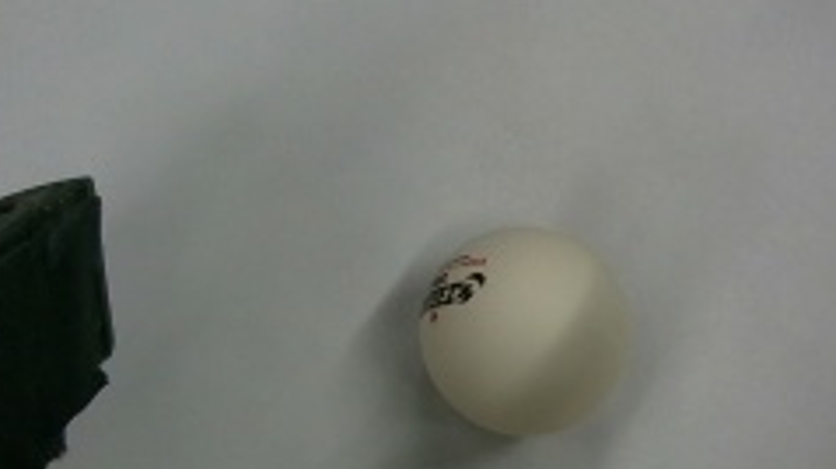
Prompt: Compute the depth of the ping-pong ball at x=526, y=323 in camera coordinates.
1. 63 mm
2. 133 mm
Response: 2

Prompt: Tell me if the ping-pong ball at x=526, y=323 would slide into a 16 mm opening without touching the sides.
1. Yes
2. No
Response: 2

